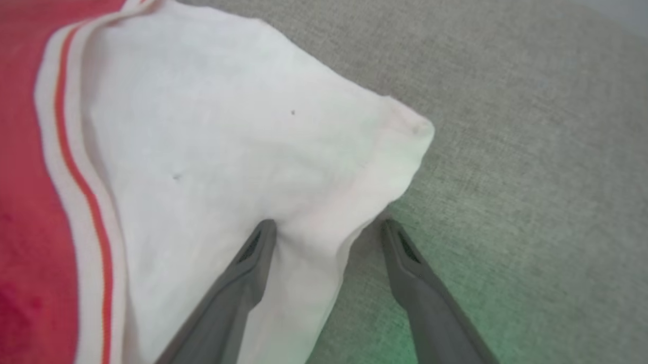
1. How far off is pixel column 431, row 198 from whoever took this picture?
It's about 0.098 metres away.
2. How far off is pixel column 559, row 230 from whoever took this picture?
It's about 0.098 metres away.
3. How far off is pixel column 605, row 104 from whoever took this picture?
It's about 0.111 metres away.
4. How far off is pixel column 523, row 358 from whoever took this picture?
It's about 0.089 metres away.
5. How far off is pixel column 547, row 297 from whoever took this picture?
It's about 0.093 metres away.
6. How far off is pixel column 611, row 339 from whoever took this picture?
It's about 0.091 metres away.
7. Quick one: depth of pixel column 555, row 229?
The camera is 0.098 metres from pixel column 555, row 229.
